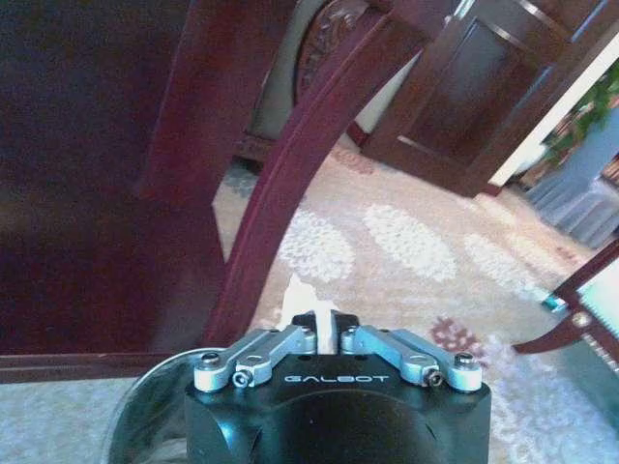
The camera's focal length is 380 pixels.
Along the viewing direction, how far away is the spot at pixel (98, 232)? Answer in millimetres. 749 mm
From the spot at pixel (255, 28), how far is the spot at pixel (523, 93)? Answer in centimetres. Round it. 179 cm
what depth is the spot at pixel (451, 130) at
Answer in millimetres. 2048 mm
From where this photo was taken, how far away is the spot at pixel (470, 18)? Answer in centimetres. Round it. 169 cm
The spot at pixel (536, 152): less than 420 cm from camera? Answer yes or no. Yes
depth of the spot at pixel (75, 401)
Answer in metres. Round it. 0.59 m
